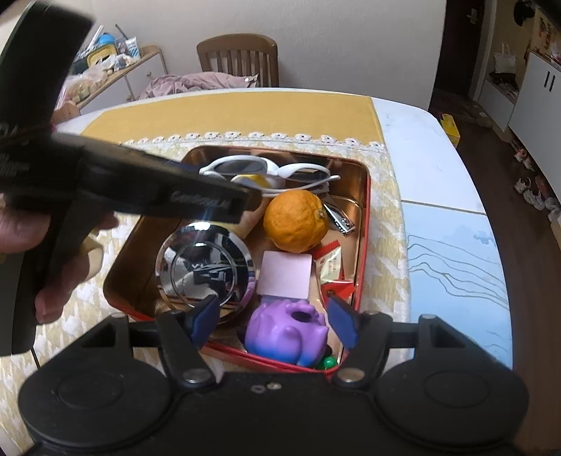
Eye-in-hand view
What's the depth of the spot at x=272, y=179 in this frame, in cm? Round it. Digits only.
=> 23
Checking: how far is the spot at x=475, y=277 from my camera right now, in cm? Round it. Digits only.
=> 21
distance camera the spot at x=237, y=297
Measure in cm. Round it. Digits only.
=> 18
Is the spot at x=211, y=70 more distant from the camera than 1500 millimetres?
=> No.
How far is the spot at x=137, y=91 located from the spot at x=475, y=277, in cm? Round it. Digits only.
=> 123
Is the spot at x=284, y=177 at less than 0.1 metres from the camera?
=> No.
